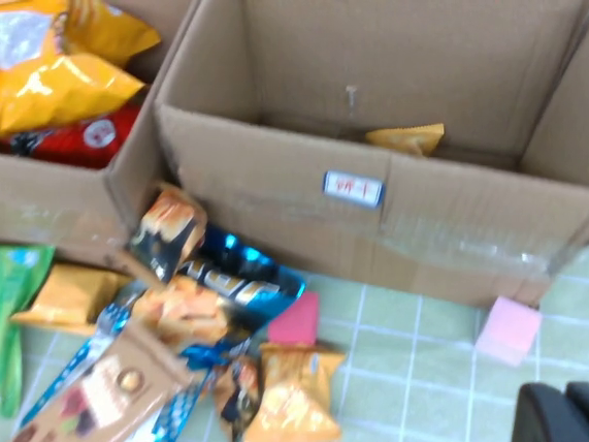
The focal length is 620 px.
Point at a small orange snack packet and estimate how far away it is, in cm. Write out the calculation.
Position in the image: (406, 137)
Opposite edges: (375, 145), (441, 139)
Apparent span = sqrt((441 - 375)^2 + (145 - 139)^2) = 66 px
Actual span: about 6.1 cm
Depth = focal length * actual span / apparent span = 620 * 6.1 / 66 = 57.3 cm
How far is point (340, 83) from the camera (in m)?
0.56
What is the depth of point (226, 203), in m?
0.47
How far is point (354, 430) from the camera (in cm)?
48.4
